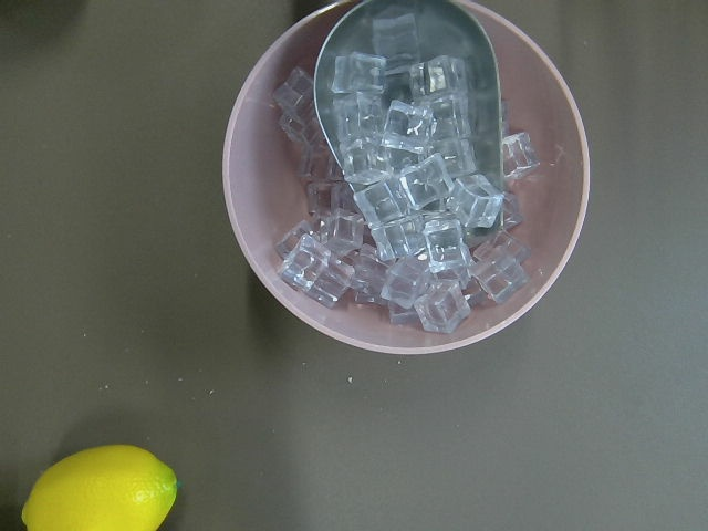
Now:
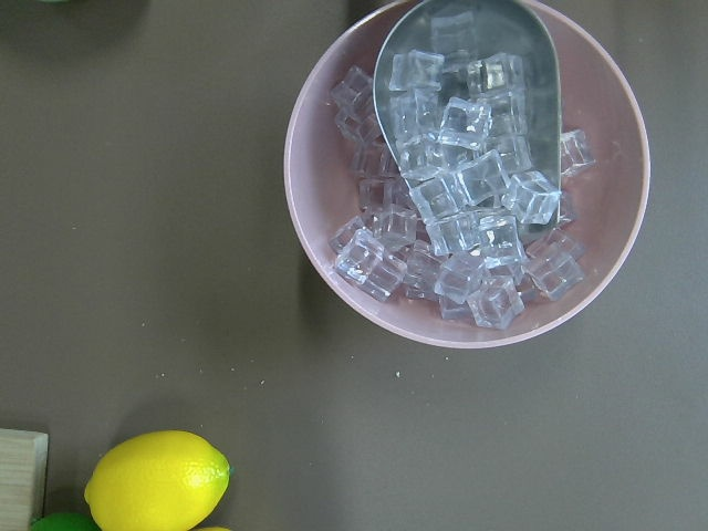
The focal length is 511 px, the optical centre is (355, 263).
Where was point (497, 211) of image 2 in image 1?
[442, 215]
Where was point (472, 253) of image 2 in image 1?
[419, 258]
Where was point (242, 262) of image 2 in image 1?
[189, 269]
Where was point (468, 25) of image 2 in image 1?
[410, 27]
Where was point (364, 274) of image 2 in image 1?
[311, 280]
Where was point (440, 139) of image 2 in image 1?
[384, 143]
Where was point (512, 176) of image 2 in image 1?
[456, 180]
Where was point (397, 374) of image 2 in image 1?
[350, 380]
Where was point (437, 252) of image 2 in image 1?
[383, 257]
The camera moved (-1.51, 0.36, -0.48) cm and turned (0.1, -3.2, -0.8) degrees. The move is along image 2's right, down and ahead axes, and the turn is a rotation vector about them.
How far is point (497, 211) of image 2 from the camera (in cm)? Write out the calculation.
Match in image 1: (442, 215)
Lens distortion: small
Corrected for the turn = (442, 215) rotated by (-0.1, 3.2, 0.8) degrees = (472, 217)
Parallax in x = 472 - 497 = -25 px
Pixels from centre = 472 - 355 = 117 px
Depth = (focal length * move right - pixels from centre * move ahead) / parallax = (511 * (-1.51) - 117 * (-0.48)) / (-25) = (-771.61 - (-56.16)) / (-25) = -715.45 / (-25) = 28.6 cm
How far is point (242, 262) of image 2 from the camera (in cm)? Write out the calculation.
Match in image 1: (189, 269)
Lens distortion: small
Corrected for the turn = (189, 269) rotated by (-0.1, 3.2, 0.8) degrees = (220, 268)
Parallax in x = 220 - 242 = -22 px
Pixels from centre = 220 - 355 = -135 px
Depth = (focal length * move right - pixels from centre * move ahead) / parallax = (511 * (-1.51) - (-135) * (-0.48)) / (-22) = (-771.61 - 64.8) / (-22) = -836.41 / (-22) = 38.0 cm
